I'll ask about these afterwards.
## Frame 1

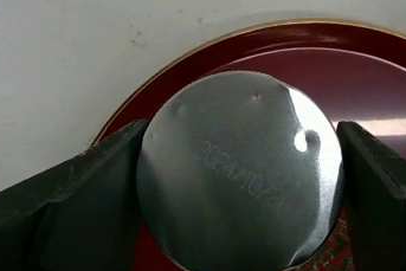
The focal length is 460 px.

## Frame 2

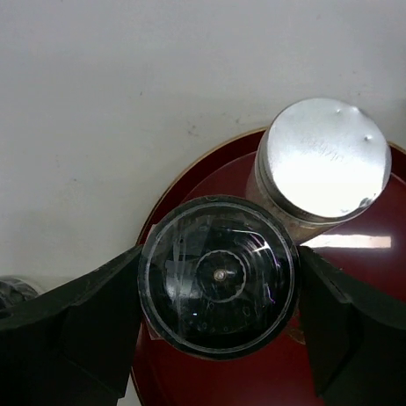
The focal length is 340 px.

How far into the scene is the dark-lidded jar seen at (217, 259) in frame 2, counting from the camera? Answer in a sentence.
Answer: It's about 131 millimeters away.
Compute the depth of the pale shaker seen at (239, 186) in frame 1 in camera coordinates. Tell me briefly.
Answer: 124 millimeters.
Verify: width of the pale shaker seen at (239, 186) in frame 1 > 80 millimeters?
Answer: no
